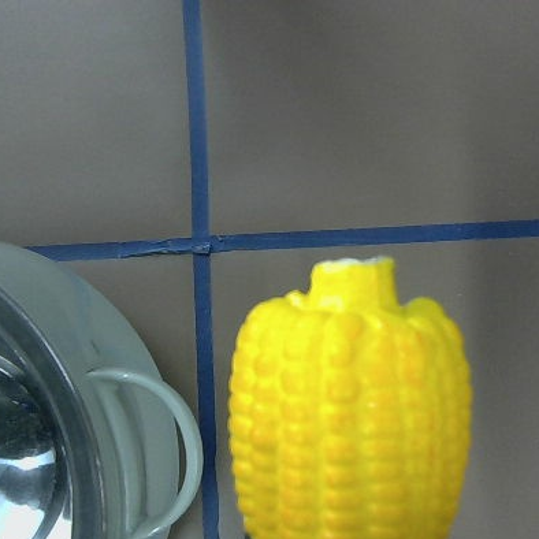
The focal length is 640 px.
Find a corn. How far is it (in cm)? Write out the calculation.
Position in the image: (352, 396)
Edge pixels: (233, 457), (465, 457)
Size in pixels = 465 - 233 = 232 px
Physical size ≈ 4.9 cm
Distance from the camera = focal length × physical size / size in pixels = 640 × 4.9 / 232 = 13.5 cm
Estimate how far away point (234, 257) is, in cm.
37.6
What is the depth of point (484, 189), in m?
0.368
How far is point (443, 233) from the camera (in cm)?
37.0
